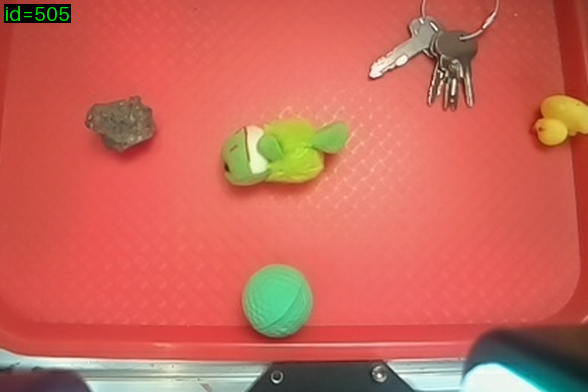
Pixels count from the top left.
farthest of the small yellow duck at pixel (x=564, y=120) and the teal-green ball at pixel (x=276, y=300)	the small yellow duck
